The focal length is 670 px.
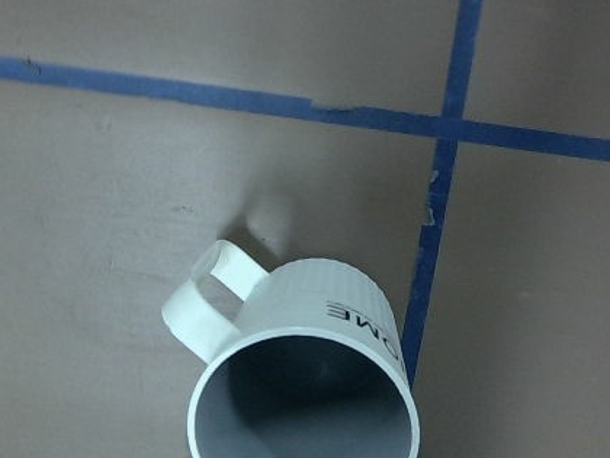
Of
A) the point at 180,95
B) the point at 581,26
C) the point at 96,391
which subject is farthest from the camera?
the point at 96,391

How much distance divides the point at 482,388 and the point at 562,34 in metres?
0.153

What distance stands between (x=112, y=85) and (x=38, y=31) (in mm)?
34

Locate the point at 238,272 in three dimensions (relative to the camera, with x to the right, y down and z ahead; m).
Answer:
(-0.028, 0.019, 0.291)

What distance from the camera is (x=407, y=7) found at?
25.2 cm

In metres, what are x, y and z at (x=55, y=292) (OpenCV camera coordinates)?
(-0.109, 0.028, 0.300)

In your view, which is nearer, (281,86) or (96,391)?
(281,86)

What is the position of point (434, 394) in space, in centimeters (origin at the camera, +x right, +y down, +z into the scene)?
(5.9, 7.5, 30.1)

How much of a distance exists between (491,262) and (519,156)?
0.150ft

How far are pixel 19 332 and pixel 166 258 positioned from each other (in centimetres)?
7.7

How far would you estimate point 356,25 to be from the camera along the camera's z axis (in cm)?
25.6

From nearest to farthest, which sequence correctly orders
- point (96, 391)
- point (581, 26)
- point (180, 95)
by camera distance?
point (581, 26), point (180, 95), point (96, 391)

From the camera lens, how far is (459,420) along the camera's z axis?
0.303 metres

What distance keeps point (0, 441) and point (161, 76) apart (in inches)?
7.53

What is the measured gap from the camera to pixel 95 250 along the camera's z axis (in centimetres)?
29.3

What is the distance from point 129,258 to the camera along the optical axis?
294mm

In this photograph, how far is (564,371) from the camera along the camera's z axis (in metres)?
0.290

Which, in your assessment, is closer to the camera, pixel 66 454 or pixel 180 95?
pixel 180 95

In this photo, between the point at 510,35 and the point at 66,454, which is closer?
the point at 510,35

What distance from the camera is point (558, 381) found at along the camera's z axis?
292 mm

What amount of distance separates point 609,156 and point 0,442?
302 mm

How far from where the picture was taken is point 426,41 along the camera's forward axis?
25.5cm

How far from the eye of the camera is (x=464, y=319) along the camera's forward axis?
28.8cm
